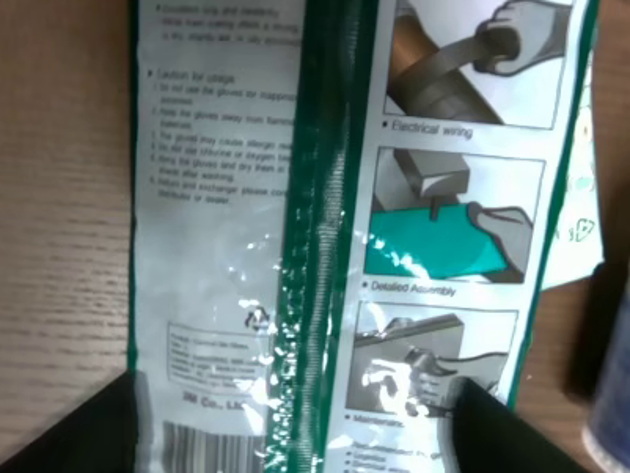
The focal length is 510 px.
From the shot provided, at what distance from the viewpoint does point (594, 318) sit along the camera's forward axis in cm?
22.3

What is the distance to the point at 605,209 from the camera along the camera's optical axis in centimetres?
21.0

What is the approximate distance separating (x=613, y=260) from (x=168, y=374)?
18.4 cm

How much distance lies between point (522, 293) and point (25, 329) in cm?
16.7

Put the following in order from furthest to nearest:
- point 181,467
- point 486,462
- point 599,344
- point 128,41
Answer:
point 599,344 → point 181,467 → point 128,41 → point 486,462

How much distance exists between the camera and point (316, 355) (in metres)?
0.165

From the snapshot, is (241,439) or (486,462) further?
(241,439)

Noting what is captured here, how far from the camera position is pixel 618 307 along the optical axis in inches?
8.81

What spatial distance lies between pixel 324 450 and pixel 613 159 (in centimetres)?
15.8

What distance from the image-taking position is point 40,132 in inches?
6.27

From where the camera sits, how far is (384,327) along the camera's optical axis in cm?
16.5

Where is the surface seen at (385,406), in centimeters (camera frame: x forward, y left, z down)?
(17.4, -2.4, 5.7)

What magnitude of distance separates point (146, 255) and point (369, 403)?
8.8 centimetres

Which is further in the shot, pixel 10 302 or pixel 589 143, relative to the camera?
pixel 589 143

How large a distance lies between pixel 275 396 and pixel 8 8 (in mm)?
147

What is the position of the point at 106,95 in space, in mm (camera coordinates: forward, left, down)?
(161, 67, -46)

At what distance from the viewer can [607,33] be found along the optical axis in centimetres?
19.2

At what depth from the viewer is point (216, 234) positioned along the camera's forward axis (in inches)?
6.17

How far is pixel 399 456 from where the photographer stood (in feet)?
0.591

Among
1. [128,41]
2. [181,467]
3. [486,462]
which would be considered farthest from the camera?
[181,467]

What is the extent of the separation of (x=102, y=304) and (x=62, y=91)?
2.86 inches

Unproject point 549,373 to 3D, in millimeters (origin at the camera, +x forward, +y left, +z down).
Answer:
(224, -101, 59)
